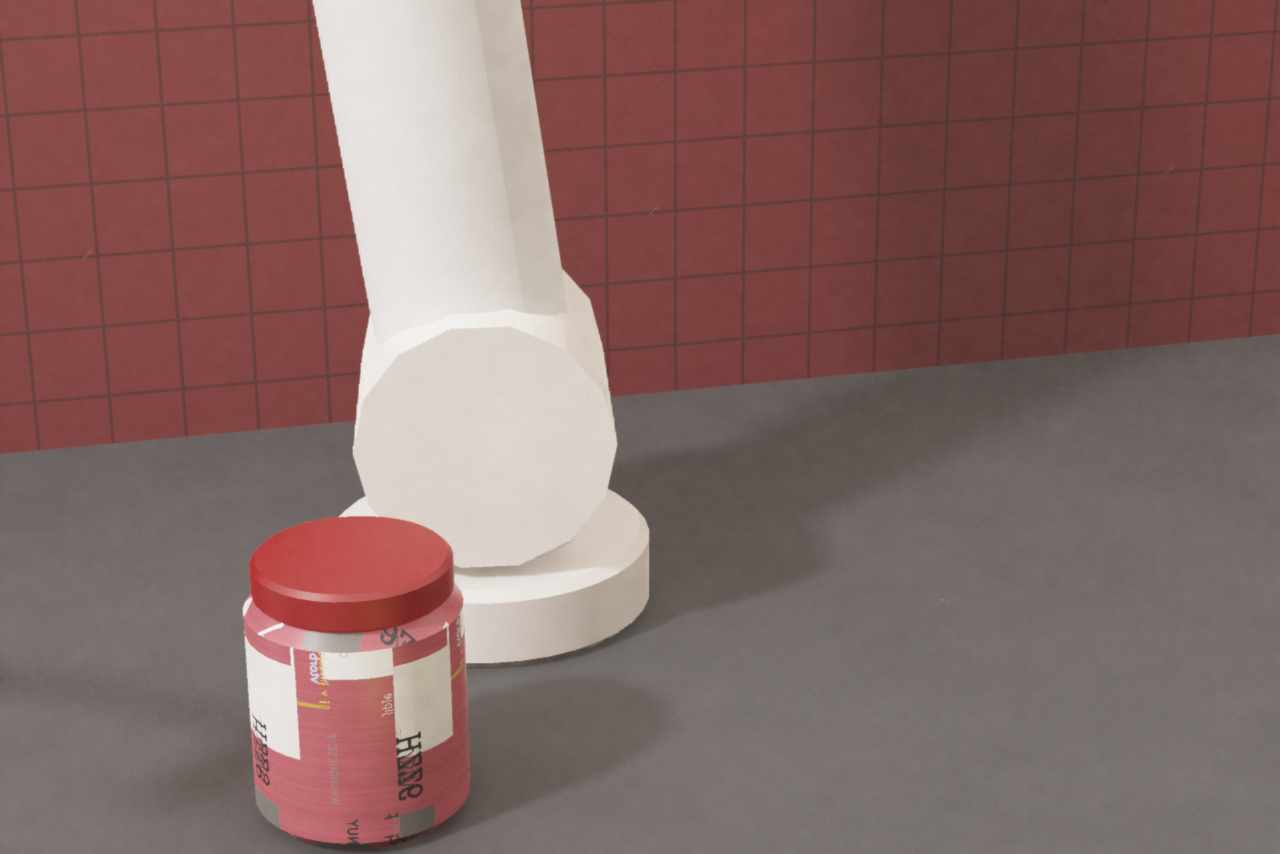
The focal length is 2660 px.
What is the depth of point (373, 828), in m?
0.956
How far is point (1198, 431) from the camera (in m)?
1.343
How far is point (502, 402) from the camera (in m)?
1.068
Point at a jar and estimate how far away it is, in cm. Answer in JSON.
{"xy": [357, 681], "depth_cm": 93.4}
